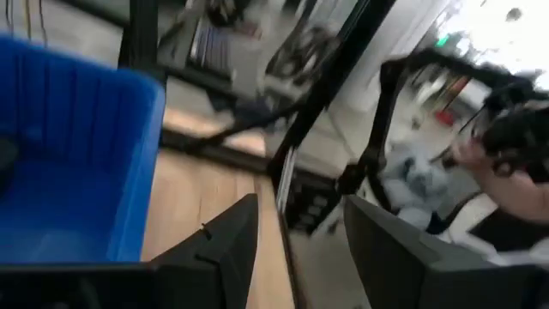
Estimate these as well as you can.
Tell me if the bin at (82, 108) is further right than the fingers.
no
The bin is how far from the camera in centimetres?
42
